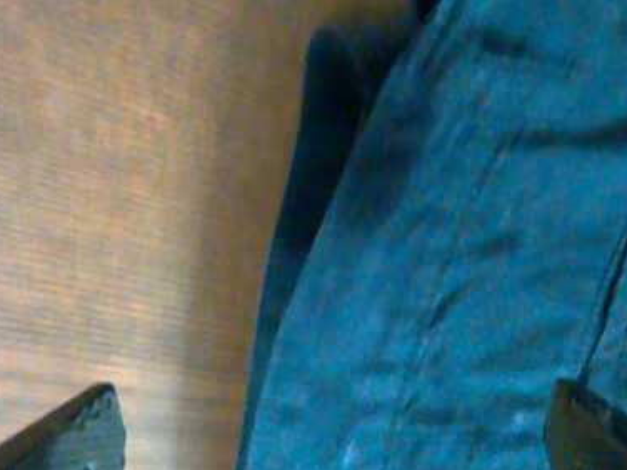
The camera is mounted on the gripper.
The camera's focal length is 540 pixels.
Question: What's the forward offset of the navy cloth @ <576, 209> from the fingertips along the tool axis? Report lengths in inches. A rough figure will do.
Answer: 4 in

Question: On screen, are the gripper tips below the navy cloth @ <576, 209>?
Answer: yes

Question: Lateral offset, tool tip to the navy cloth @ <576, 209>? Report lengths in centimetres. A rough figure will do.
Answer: right by 8 cm

